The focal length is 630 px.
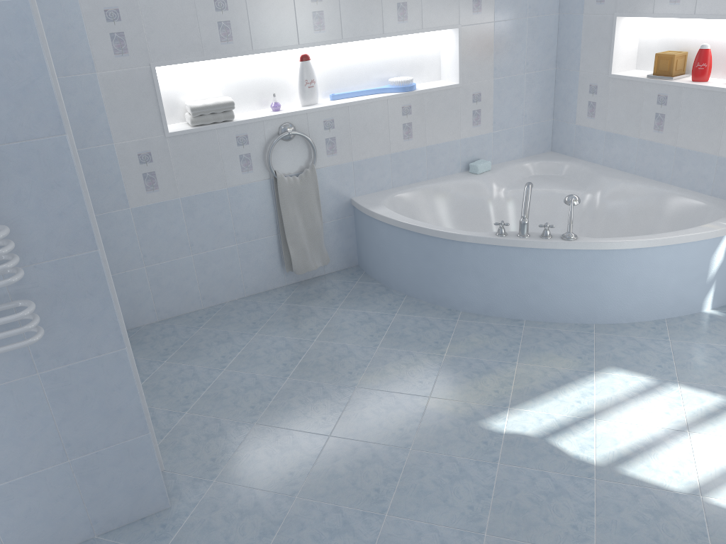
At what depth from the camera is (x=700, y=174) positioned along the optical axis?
3.37 metres

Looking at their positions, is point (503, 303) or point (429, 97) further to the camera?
point (429, 97)

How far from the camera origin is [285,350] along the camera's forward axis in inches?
123

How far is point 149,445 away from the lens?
6.90 feet

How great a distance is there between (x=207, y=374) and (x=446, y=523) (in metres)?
1.40

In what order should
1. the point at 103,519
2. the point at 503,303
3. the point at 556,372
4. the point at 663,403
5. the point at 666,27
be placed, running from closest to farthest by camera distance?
the point at 103,519 < the point at 663,403 < the point at 556,372 < the point at 503,303 < the point at 666,27

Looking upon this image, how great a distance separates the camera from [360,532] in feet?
6.79

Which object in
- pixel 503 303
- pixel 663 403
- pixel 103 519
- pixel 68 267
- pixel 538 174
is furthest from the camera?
pixel 538 174

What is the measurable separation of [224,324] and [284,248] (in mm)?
567

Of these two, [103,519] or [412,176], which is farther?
[412,176]

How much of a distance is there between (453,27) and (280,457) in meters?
2.62

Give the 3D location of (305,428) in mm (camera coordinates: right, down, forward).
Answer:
(-236, 641, 2565)

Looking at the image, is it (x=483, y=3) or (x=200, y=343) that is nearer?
(x=200, y=343)

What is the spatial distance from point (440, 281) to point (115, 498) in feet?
6.18

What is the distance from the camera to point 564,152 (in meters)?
4.24

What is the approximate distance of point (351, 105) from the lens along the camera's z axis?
3.56 metres

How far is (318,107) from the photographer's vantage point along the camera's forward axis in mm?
3465

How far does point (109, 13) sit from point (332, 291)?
180 centimetres

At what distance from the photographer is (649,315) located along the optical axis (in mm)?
3102

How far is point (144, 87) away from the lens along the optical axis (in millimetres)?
3033

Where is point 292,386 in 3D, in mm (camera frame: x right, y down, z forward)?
(-318, 517, 2838)

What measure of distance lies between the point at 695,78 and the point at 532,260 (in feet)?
4.49

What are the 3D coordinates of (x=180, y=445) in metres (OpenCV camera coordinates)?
(-0.73, 0.70, 2.53)
